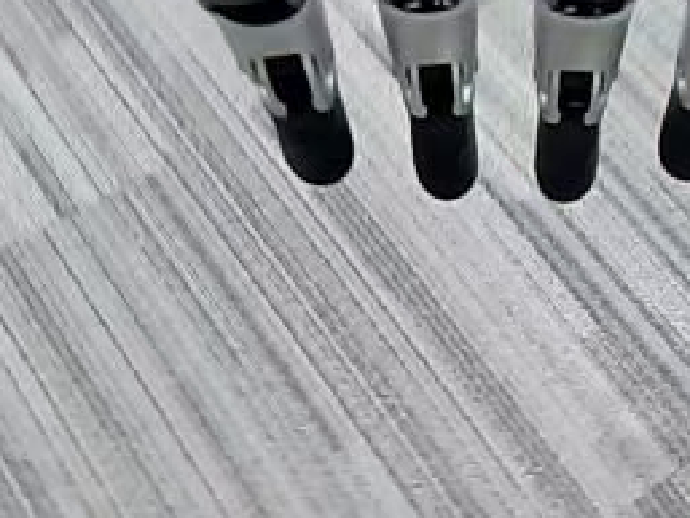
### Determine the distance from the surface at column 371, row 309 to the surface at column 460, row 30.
562 millimeters.

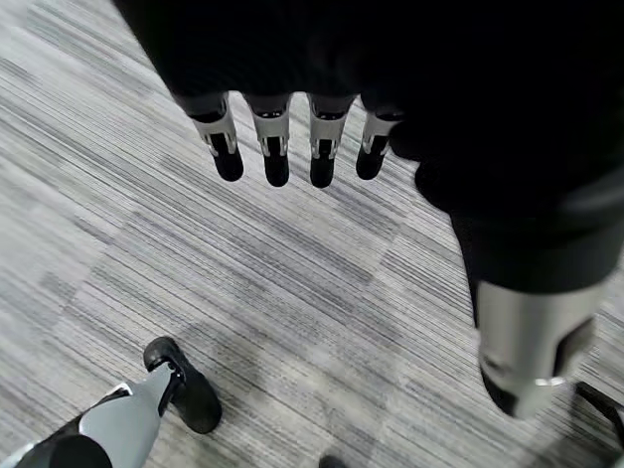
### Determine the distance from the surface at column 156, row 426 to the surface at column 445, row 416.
486 millimeters.

